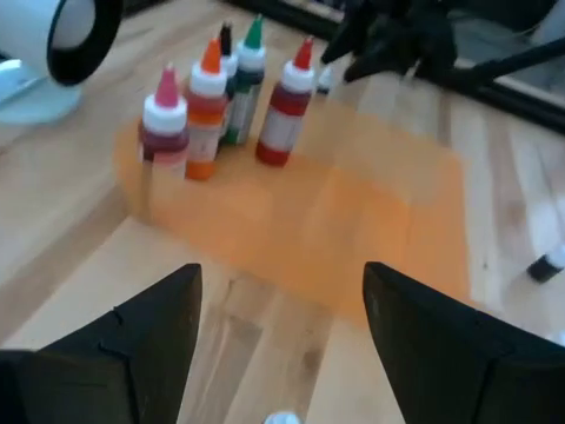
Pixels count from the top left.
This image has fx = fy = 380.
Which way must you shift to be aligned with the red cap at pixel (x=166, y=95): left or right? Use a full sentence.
Measured against the claw, the red cap at pixel (x=166, y=95) lies left.
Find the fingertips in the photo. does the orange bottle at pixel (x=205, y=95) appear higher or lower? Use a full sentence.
The orange bottle at pixel (x=205, y=95) is higher in the photo.
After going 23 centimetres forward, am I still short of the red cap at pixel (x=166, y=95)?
No.
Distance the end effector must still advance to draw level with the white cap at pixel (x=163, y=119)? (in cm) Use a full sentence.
The gripper's remaining advance to be level with the white cap at pixel (x=163, y=119) is 14.5 centimetres.
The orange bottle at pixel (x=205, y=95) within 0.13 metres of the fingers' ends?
No.
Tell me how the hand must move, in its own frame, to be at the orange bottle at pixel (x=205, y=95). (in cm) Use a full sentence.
Shift 4.5 centimetres to the left, 4.2 centimetres up and 20.0 centimetres forward.
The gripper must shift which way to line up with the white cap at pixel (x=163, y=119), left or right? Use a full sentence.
With the gripper as reference, the white cap at pixel (x=163, y=119) sits to the left.
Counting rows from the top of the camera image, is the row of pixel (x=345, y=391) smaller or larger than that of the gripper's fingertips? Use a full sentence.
The row number is larger for pixel (x=345, y=391).
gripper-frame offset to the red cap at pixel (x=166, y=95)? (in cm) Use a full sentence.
Go 6.2 centimetres to the left, 4.5 centimetres up and 14.7 centimetres forward.
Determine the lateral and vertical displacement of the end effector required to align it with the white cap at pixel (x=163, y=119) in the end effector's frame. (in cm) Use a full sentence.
It's 6.5 centimetres to the left and 3.1 centimetres up in the gripper's frame.
